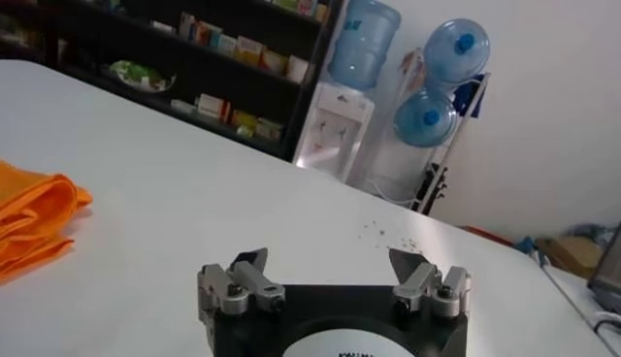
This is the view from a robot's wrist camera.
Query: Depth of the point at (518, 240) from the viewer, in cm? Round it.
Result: ~201 centimetres.
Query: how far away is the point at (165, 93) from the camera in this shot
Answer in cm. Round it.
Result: ~195 centimetres.
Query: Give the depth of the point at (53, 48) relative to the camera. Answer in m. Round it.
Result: ~1.67 metres.
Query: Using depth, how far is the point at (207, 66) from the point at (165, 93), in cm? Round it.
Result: ~31 centimetres.
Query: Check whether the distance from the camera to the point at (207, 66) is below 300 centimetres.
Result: Yes.
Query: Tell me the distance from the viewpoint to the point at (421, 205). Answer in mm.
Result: ~1670 millimetres.
